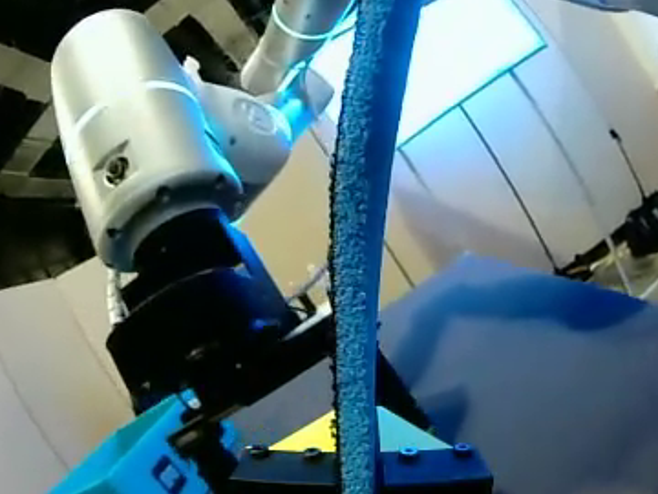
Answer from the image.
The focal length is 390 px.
### How distant is point (128, 169) from the insole at (366, 235) (cm)?
~16.6 centimetres.

### Point (253, 138) to point (83, 381), how far (cm)?
~243.9 centimetres.

### For this image, is the camera closer to point (128, 169) or not, when compared with point (523, 397)?
Yes.

